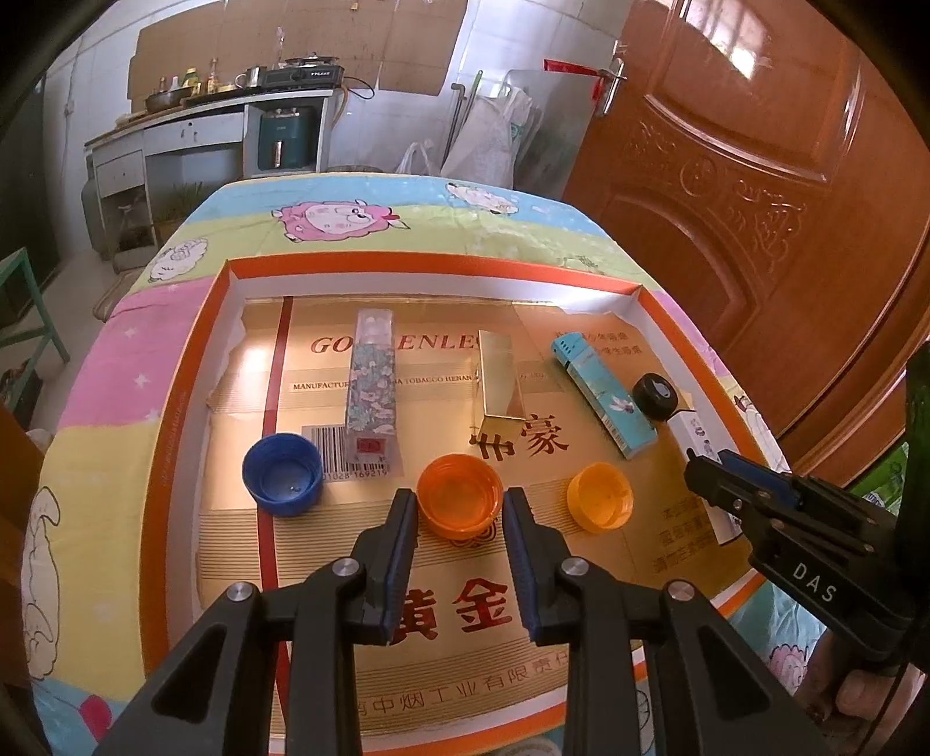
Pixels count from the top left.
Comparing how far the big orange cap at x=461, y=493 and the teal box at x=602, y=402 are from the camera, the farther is the teal box.
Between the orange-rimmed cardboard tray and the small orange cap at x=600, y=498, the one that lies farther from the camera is the small orange cap.
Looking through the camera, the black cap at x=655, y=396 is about 19cm away.
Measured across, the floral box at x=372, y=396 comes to 2cm.
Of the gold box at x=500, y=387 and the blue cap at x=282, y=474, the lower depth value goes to the blue cap.
